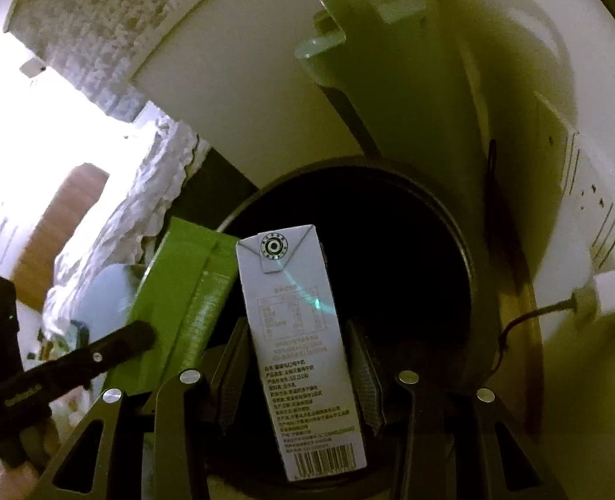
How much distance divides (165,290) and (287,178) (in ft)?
0.52

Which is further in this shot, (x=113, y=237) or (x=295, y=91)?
(x=113, y=237)

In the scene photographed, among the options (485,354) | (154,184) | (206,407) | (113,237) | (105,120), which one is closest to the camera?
(206,407)

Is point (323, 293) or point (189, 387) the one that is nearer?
point (189, 387)

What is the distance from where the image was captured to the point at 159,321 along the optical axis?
143 millimetres

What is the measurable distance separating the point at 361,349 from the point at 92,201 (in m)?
2.95

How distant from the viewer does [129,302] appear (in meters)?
0.21

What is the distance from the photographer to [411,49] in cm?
18.7

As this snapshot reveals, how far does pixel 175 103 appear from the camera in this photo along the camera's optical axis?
0.45 m

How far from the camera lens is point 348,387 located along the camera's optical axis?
101 mm

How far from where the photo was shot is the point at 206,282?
6.21 inches

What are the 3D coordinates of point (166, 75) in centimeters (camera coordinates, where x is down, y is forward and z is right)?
(-34.8, 39.1, -26.9)

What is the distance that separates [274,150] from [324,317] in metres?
0.52

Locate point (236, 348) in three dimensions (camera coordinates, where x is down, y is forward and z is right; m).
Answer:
(0.039, 0.099, -0.028)

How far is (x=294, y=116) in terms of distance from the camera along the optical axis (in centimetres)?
48.1

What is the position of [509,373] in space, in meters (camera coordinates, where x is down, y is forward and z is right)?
(0.246, 0.395, 0.426)

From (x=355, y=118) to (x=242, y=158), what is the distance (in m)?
0.38

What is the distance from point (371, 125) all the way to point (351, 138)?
0.25 metres

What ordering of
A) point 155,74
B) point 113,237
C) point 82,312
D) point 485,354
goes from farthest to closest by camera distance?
point 113,237
point 155,74
point 82,312
point 485,354

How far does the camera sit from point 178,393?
66 millimetres

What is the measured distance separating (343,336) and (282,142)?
508 millimetres

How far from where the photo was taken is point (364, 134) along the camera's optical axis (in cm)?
30.7

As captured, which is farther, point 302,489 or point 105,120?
point 105,120
